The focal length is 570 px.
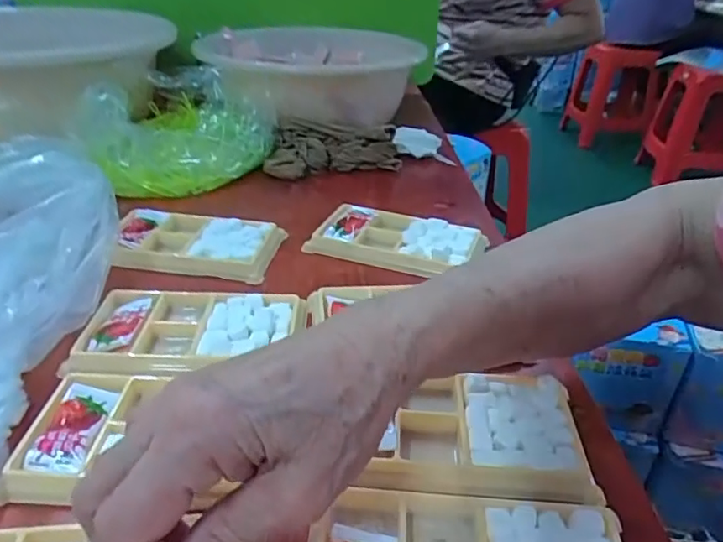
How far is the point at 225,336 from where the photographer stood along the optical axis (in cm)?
35.3

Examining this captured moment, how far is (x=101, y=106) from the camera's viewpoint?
0.517 meters

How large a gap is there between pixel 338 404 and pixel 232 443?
37mm

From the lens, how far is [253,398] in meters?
0.184

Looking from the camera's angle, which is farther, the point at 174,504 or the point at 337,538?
the point at 337,538

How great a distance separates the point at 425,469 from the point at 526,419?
0.212ft

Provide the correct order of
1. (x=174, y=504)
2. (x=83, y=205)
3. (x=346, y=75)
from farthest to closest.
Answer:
(x=346, y=75), (x=83, y=205), (x=174, y=504)

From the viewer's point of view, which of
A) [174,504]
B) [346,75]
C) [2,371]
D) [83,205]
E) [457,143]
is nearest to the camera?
[174,504]

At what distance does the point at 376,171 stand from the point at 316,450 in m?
0.455

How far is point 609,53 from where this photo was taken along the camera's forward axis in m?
2.595

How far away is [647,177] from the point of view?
2.572 meters

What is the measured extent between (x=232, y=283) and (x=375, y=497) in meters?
0.215

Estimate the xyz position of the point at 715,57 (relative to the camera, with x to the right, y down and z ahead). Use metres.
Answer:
(1.430, -0.863, 2.306)

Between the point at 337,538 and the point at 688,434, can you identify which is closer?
the point at 337,538

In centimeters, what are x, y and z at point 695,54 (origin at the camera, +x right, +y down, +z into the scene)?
(137.8, -89.5, 235.6)

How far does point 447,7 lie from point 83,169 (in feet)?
3.394

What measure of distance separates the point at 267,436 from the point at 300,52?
735 mm

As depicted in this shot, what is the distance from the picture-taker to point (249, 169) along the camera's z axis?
0.581 meters

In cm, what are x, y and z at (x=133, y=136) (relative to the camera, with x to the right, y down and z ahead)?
(-20.8, -12.3, 52.0)

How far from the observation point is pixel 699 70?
2.246m

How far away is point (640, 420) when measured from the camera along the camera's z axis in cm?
68.5

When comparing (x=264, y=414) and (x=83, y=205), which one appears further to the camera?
(x=83, y=205)

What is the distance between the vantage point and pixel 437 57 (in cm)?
126.6
